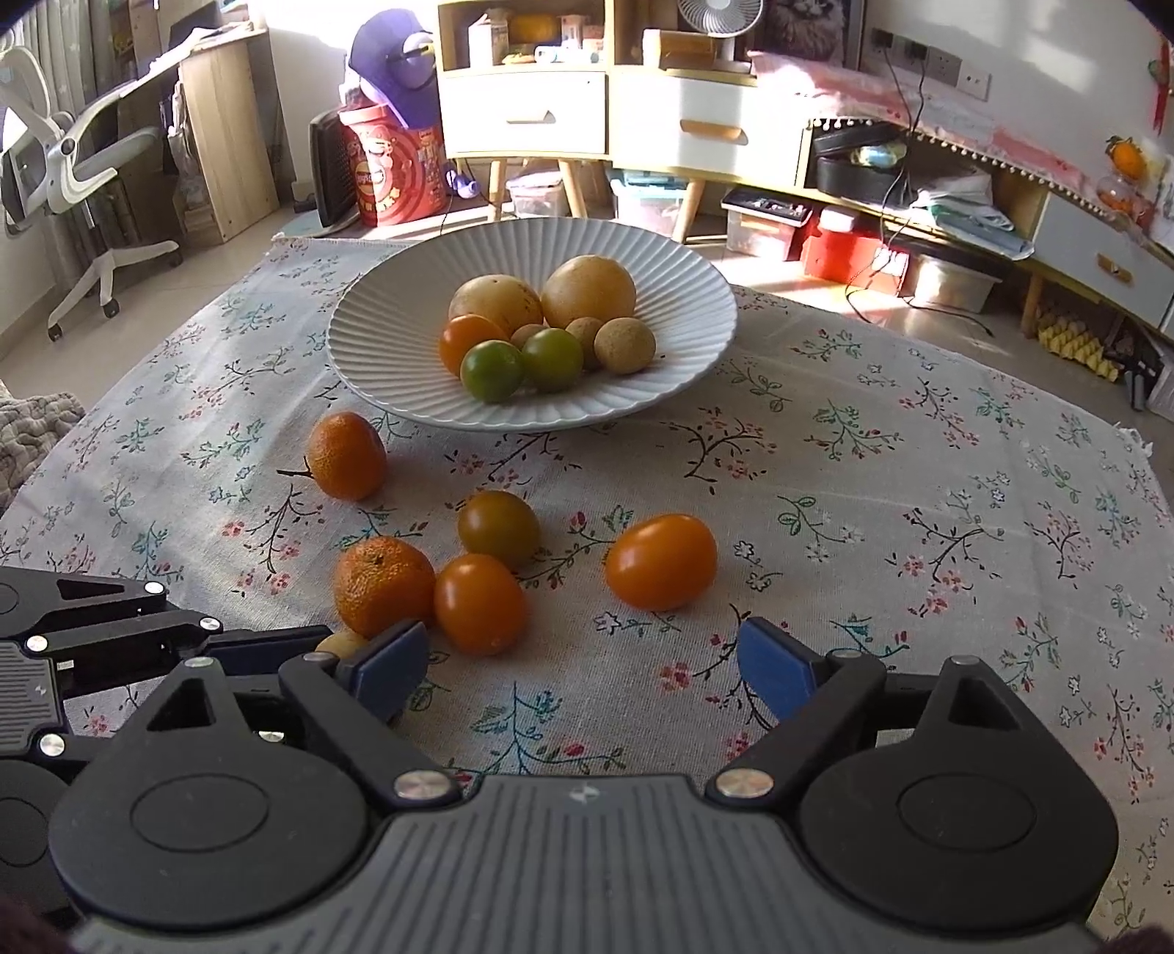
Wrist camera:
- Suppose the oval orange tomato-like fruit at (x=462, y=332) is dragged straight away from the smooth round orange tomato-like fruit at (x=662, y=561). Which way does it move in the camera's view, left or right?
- left
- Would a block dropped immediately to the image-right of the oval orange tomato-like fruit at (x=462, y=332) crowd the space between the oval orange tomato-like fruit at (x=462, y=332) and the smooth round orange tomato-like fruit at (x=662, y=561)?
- yes
